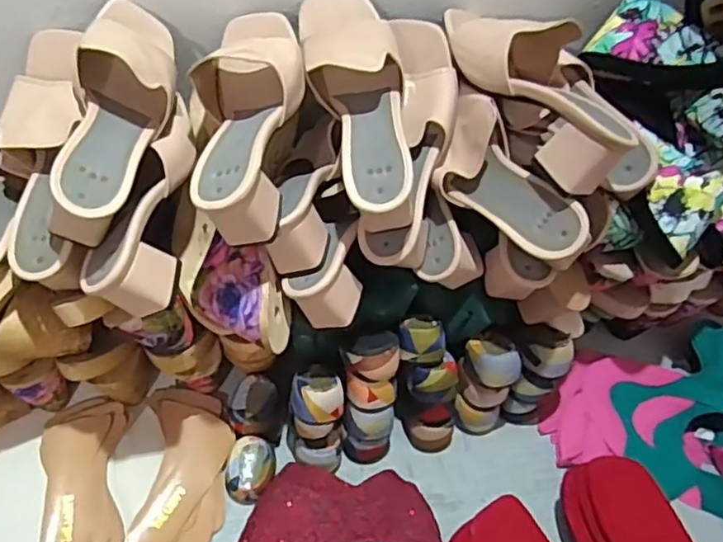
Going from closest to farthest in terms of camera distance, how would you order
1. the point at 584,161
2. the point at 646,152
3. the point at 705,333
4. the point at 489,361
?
1. the point at 584,161
2. the point at 646,152
3. the point at 489,361
4. the point at 705,333

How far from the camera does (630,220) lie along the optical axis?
639 millimetres

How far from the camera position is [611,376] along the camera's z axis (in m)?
0.768

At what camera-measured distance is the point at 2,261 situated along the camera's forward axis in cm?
50.9

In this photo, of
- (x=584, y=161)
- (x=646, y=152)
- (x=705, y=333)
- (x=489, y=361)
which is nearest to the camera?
(x=584, y=161)

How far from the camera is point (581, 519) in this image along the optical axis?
2.037ft

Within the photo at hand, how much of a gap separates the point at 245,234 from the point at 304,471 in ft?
0.916

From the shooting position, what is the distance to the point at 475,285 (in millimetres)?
659

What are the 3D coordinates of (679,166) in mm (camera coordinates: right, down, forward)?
(305, -100, 642)

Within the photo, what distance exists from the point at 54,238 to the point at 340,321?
0.254 m

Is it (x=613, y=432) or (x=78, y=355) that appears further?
(x=613, y=432)

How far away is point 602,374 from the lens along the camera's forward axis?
0.768 m

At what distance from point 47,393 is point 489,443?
0.482m

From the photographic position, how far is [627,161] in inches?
23.59

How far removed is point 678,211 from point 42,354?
1.996ft

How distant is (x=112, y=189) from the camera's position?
1.560 feet

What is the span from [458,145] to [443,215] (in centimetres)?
6.9

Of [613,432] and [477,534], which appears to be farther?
[613,432]

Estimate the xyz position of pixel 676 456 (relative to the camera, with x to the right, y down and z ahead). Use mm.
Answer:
(340, 202, 714)

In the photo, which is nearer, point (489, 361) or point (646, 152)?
point (646, 152)

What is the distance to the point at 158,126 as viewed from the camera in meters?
0.537

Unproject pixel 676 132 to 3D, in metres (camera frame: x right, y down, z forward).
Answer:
(0.329, -0.145, 0.700)

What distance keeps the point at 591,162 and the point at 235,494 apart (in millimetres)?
458
